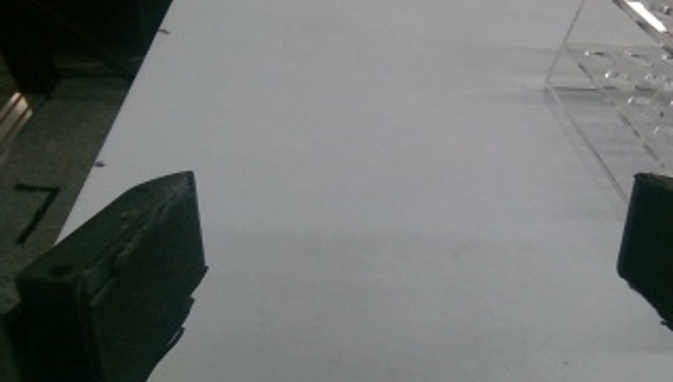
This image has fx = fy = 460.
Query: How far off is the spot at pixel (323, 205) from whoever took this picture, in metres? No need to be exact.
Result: Looks like 0.20 metres.
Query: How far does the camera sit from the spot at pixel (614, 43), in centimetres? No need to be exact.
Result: Looks like 33 centimetres.
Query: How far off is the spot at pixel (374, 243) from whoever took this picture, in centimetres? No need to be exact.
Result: I'd estimate 19 centimetres.
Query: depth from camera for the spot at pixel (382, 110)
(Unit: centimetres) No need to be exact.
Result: That's 25 centimetres.
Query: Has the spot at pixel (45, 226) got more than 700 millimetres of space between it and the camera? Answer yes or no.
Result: yes
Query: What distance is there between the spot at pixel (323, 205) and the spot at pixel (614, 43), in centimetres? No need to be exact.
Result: Roughly 28 centimetres.
